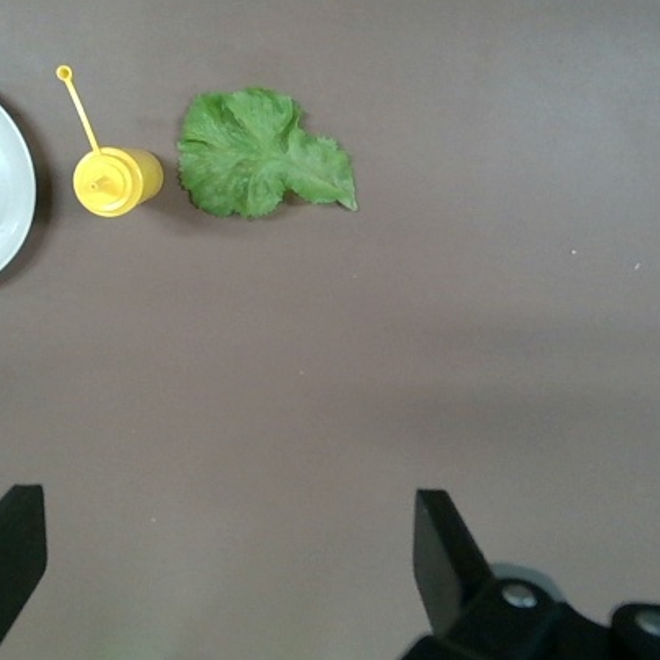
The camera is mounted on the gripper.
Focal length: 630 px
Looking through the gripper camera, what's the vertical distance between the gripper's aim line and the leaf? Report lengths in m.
Up: 0.123 m.
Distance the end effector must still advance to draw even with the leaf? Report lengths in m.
0.416 m.
